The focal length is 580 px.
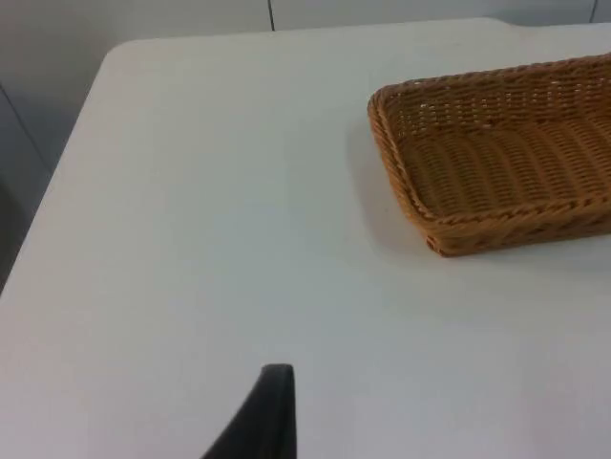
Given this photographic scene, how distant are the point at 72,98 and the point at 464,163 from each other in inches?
23.88

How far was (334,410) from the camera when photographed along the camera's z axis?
16.60 inches

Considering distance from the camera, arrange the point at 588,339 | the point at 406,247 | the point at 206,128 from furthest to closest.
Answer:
the point at 206,128, the point at 406,247, the point at 588,339

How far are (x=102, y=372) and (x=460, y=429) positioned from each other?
0.885ft

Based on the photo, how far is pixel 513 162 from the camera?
1.845ft

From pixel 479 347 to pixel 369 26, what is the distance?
48.6cm

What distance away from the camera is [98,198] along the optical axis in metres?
0.590

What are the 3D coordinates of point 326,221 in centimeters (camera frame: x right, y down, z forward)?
(1.7, -1.7, 54.5)

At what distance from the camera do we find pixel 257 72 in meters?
0.721

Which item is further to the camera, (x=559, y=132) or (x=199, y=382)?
(x=559, y=132)

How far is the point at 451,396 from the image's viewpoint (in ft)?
1.385

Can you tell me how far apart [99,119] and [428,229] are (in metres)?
0.421

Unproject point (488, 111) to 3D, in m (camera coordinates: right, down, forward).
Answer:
(0.179, -0.129, 0.590)

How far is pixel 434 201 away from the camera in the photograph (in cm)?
53.8

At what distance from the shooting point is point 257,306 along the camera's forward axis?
487mm

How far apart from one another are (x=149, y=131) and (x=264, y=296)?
0.275 metres

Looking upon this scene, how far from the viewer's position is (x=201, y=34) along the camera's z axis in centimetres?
79.3

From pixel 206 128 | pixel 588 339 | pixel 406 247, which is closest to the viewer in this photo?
pixel 588 339

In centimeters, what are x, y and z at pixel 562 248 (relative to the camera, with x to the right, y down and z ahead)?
(21.6, 0.7, 50.2)

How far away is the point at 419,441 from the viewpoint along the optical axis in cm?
40.3

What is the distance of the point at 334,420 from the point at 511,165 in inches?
11.81

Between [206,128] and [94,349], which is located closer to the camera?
[94,349]

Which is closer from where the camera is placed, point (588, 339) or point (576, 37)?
point (588, 339)
